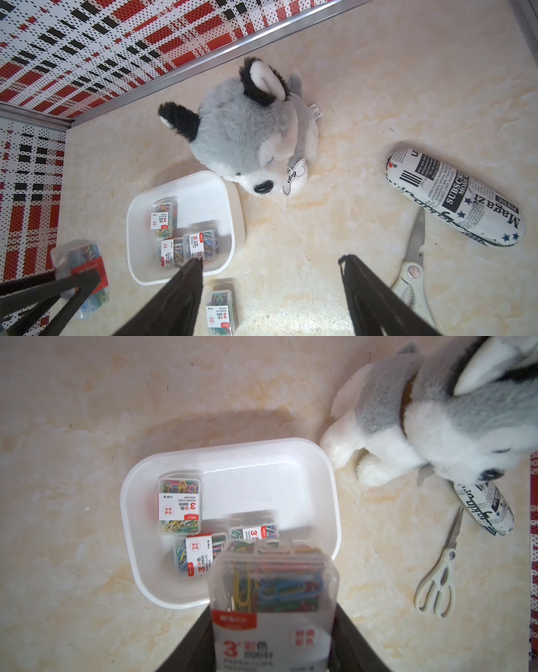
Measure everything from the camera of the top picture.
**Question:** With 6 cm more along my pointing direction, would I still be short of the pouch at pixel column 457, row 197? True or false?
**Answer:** True

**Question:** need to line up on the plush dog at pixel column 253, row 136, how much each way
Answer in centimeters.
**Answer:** left by 1.7 and up by 3.6

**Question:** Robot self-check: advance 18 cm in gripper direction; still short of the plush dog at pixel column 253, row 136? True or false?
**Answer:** False

